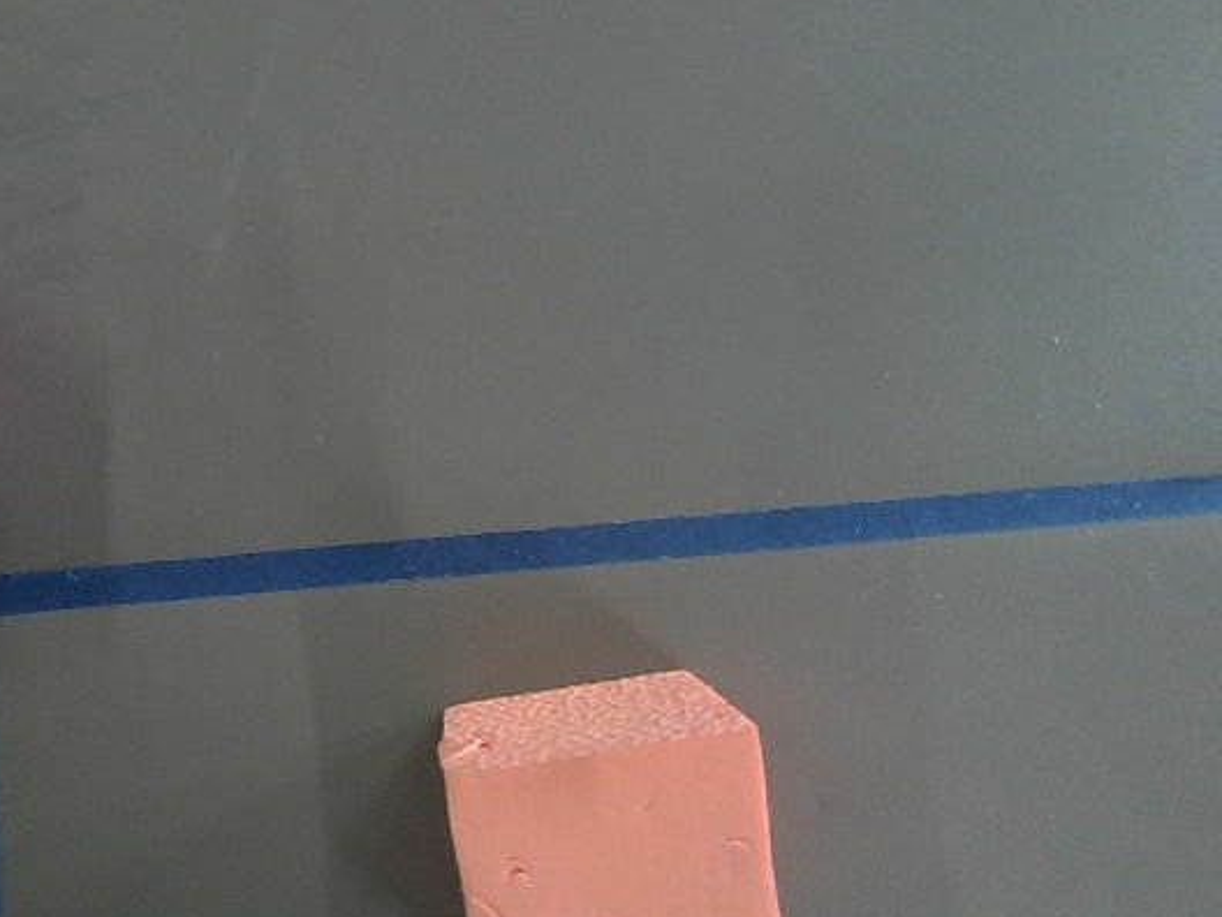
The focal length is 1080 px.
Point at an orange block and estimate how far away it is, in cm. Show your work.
Position in the image: (607, 802)
Edges: (458, 868), (766, 830)
Apparent size = √((766 - 458)² + (868 - 830)²) = 310 px
True size ≈ 5.6 cm
Depth = focal length × true size / apparent size = 1080 × 5.6 / 310 = 19.5 cm
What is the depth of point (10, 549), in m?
0.255
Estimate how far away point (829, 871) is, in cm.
25.8
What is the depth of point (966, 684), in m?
0.262
